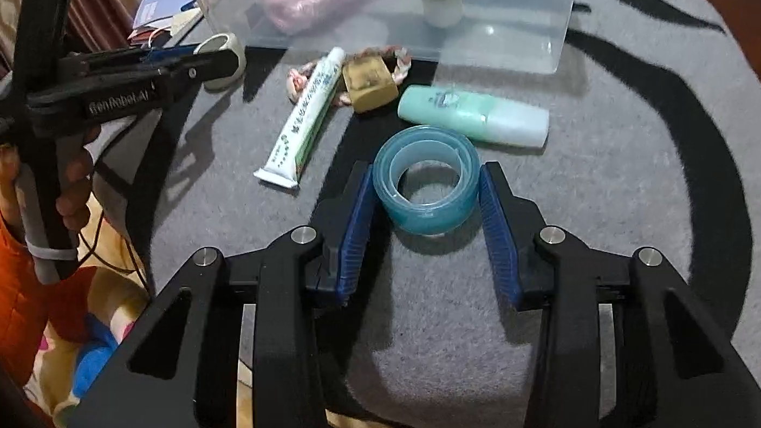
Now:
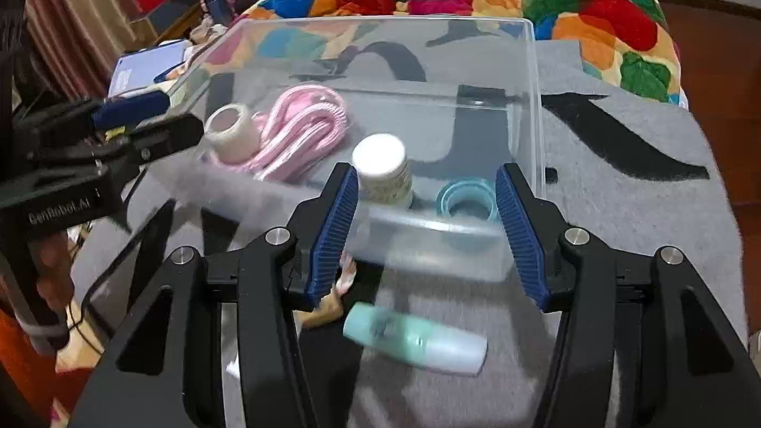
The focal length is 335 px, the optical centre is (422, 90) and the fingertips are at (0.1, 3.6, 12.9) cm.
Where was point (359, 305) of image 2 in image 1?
[416, 87]
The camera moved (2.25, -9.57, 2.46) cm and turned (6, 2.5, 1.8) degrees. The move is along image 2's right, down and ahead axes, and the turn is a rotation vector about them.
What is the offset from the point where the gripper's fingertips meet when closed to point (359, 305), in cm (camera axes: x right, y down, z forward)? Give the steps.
Same point in image 1: (416, 87)
Lens distortion: too large to triangulate
Depth ≈ 14.6 cm
Right of the camera ≈ -3.3 cm
Down from the camera ≈ 11.2 cm
Offset = (right, down, depth) - fingertips = (-3.3, 11.2, 14.6) - (0.1, 3.6, 12.9) = (-3.4, 7.6, 1.7) cm
Would the fingertips close on that exact spot? no
